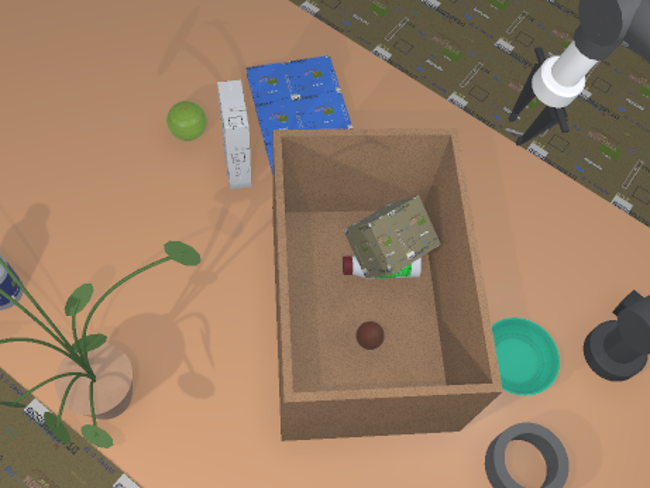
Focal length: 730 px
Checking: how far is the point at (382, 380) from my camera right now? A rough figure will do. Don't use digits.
one hundred eight centimetres
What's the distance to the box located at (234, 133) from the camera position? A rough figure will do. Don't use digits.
one hundred seven centimetres
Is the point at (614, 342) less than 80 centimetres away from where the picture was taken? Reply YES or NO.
NO
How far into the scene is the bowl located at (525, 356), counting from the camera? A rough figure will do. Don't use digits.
one hundred eleven centimetres
